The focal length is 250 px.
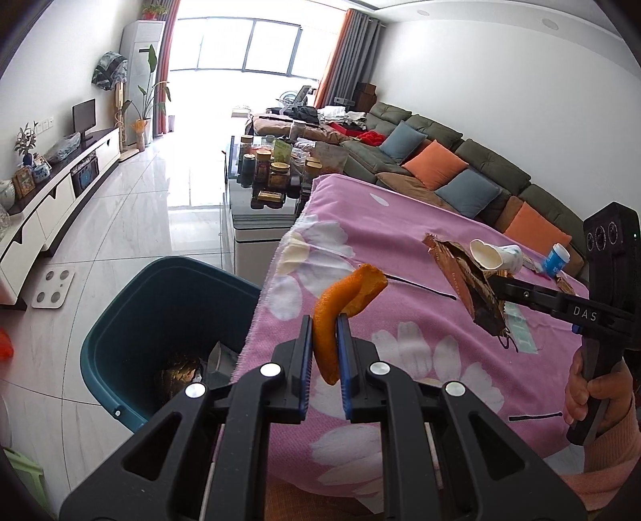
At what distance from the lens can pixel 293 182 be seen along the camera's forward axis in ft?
3.450

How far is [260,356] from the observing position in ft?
0.509

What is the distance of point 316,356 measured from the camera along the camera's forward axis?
10.8 cm

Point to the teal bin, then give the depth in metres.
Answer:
(132, 320), 0.215 metres

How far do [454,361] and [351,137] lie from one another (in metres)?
2.624

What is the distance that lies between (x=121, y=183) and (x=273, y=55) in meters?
3.884

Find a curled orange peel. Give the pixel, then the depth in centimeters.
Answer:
[325, 317], 11.4 centimeters

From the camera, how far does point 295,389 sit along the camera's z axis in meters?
0.073

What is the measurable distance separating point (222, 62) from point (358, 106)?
287.1cm

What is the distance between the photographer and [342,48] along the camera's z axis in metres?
2.610

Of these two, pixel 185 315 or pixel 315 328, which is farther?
pixel 185 315

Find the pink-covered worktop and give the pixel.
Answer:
(421, 249)

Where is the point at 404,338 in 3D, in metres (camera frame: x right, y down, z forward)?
(0.069, 0.069, 0.197)

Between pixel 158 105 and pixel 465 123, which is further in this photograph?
pixel 158 105

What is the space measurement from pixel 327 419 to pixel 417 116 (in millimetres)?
2786

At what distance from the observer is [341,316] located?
116 mm

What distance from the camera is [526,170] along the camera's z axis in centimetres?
135.0

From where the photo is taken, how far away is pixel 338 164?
111.8 centimetres

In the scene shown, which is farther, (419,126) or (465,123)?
(419,126)

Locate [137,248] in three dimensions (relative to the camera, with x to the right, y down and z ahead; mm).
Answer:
(-1060, -55, 1100)
